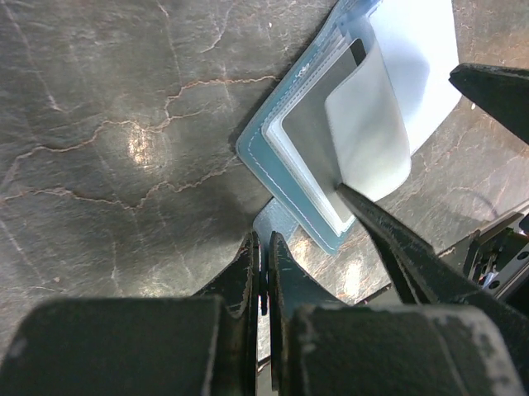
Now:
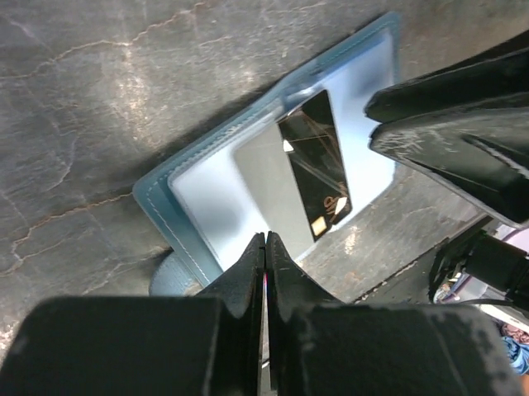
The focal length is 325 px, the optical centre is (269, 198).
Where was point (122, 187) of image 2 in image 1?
[253, 71]
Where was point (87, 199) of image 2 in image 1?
[227, 73]
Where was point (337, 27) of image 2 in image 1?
out of view
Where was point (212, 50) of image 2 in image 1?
out of view
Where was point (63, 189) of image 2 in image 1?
[212, 55]
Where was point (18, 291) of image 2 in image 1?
[160, 154]
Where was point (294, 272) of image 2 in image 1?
on the gripper
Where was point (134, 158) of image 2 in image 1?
[266, 45]
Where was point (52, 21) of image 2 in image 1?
out of view
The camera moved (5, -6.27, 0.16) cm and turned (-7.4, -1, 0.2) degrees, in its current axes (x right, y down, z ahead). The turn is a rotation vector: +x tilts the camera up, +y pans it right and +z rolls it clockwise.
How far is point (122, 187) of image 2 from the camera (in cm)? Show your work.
Same point in image 1: (253, 71)
Lens distortion: small
Without the rotation = (253, 71) rotated by (7.4, 1, -0.2) degrees = (257, 20)
Disparity in y = 20 − 187 = -167 px
Pixels from centre = 20 − 198 = -178 px
Depth = (focal length × move down − pixels from centre × move ahead) ÷ disparity = (325 × (-6.27) − (-178) × 0.16) ÷ (-167) = (-2037.75 − (-28.48)) ÷ (-167) = -2009.27 ÷ (-167) = 12.0 cm
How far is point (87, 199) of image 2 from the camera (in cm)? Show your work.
Same point in image 1: (227, 73)
Lens distortion: small
Without the rotation = (227, 73) rotated by (7.4, 1, -0.2) degrees = (230, 22)
Disparity in y = 22 − 199 = -177 px
Pixels from centre = 22 − 198 = -176 px
Depth = (focal length × move down − pixels from centre × move ahead) ÷ disparity = (325 × (-6.27) − (-176) × 0.16) ÷ (-177) = (-2037.75 − (-28.16)) ÷ (-177) = -2009.59 ÷ (-177) = 11.4 cm
